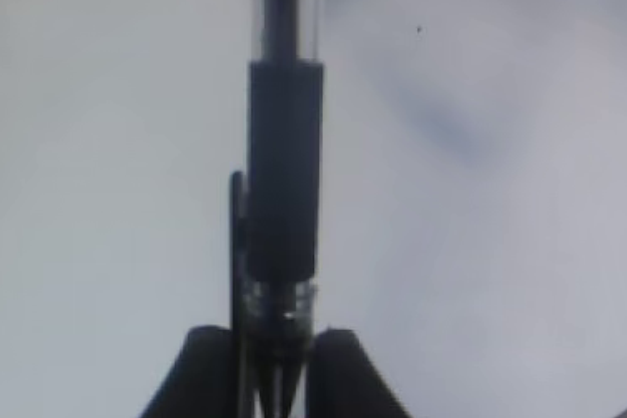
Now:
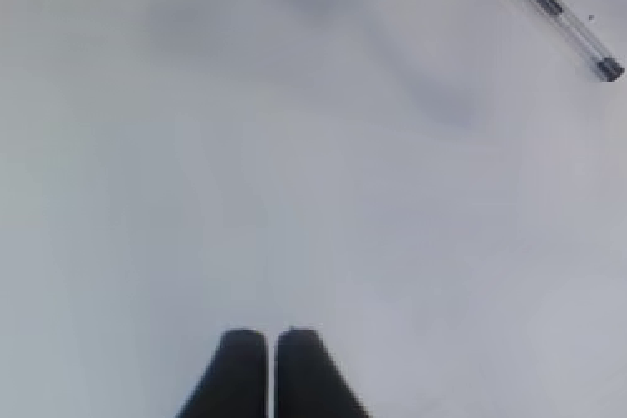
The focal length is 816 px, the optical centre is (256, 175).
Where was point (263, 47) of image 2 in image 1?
[99, 149]
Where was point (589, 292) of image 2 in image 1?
[482, 301]
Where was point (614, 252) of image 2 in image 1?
[500, 255]
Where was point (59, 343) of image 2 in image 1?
out of view
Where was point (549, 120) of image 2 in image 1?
[403, 143]
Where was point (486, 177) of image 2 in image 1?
[350, 215]
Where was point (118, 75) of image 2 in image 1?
out of view
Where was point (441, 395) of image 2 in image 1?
out of view
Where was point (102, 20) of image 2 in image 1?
out of view
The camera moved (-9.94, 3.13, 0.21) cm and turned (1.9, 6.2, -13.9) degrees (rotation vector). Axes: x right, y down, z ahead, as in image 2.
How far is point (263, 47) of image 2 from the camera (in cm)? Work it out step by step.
In image 1: (99, 149)
Lens distortion: small
Without the rotation = (99, 149) rotated by (-1.9, -6.2, 13.9) degrees = (14, 127)
Disparity in x = 14 - 263 = -249 px
Pixels from centre = 14 - 256 = -242 px
Depth = (focal length * move right - pixels from centre * move ahead) / disparity = (816 * (-9.94) - (-242) * 0.21) / (-249) = (-8111.04 - (-50.82)) / (-249) = -8060.22 / (-249) = 32.4 cm
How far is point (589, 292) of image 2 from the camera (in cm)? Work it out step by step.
In image 1: (482, 301)
Lens distortion: small
Without the rotation = (482, 301) rotated by (-1.9, -6.2, 13.9) degrees = (352, 365)
Disparity in x = 352 - 589 = -237 px
Pixels from centre = 352 - 256 = 96 px
Depth = (focal length * move right - pixels from centre * move ahead) / disparity = (816 * (-9.94) - 96 * 0.21) / (-237) = (-8111.04 - 20.16) / (-237) = -8131.2 / (-237) = 34.3 cm
